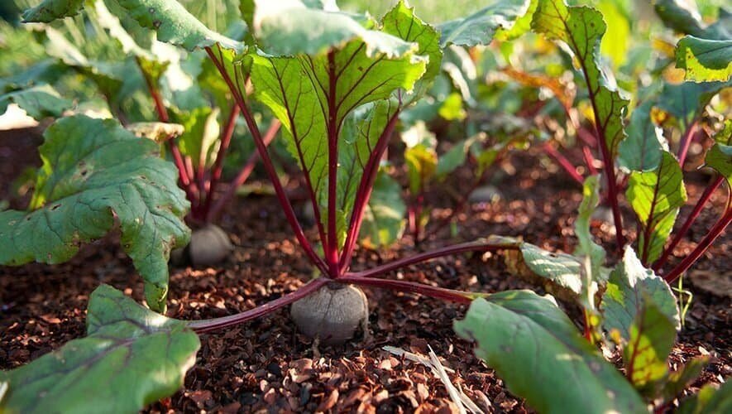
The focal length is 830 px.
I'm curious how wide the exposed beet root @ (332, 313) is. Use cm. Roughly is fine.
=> 6 cm.
